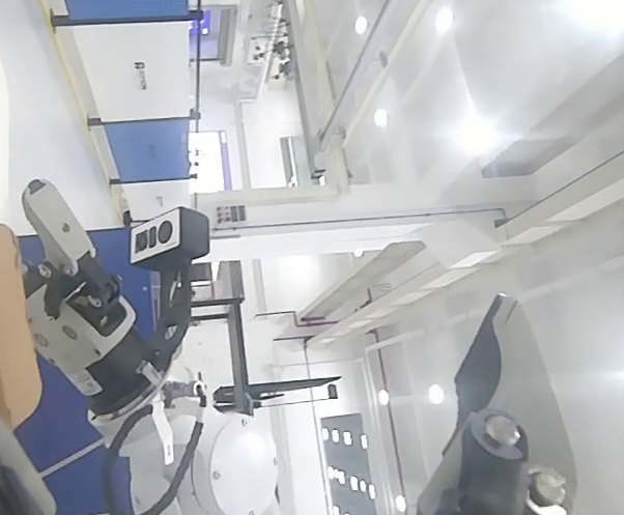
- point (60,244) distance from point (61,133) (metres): 3.93
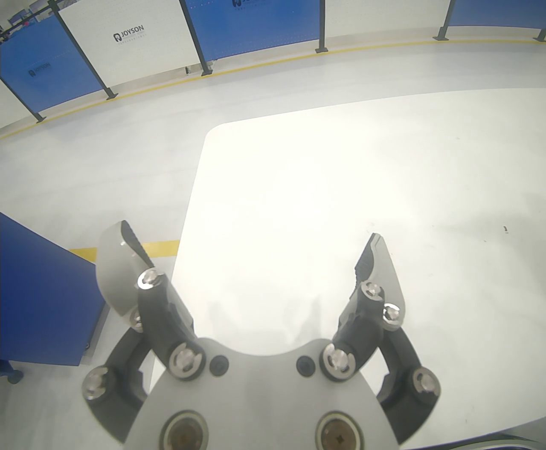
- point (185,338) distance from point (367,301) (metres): 0.07
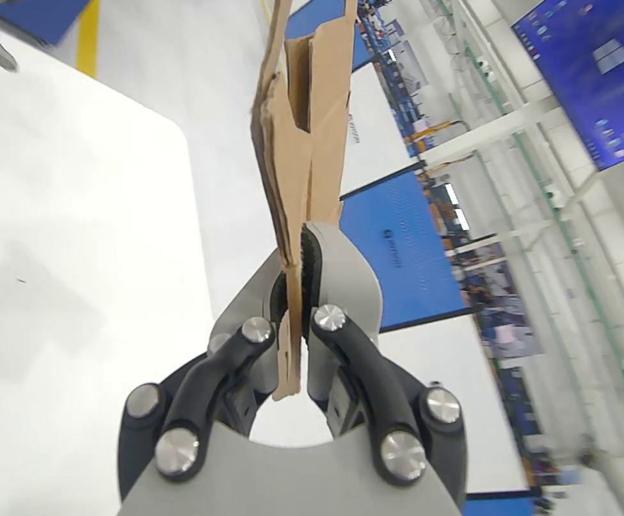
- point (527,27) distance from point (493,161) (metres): 1.34
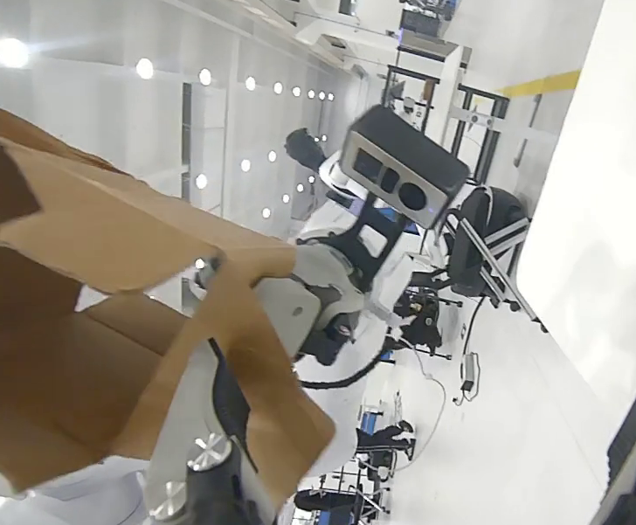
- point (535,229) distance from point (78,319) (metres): 0.62
